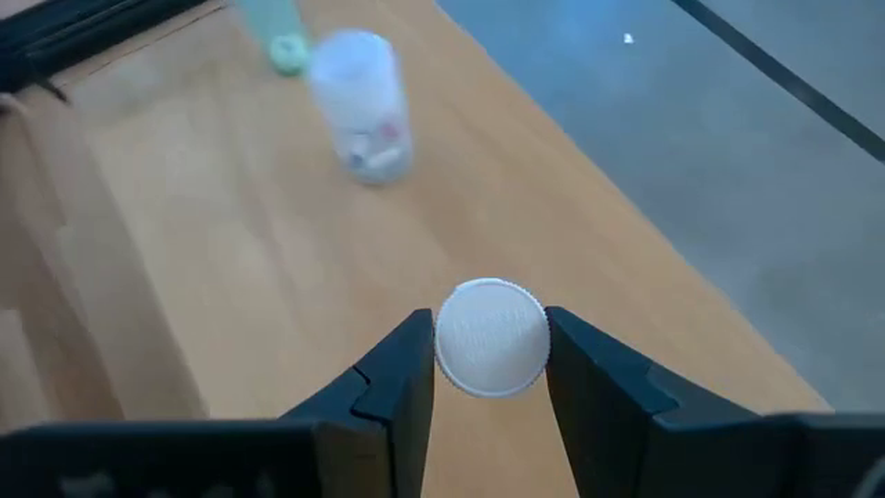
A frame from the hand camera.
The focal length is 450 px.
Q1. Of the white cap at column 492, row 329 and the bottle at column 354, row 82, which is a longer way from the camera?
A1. bottle

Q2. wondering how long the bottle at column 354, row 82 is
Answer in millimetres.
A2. 62

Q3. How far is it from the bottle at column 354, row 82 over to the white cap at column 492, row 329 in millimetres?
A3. 105

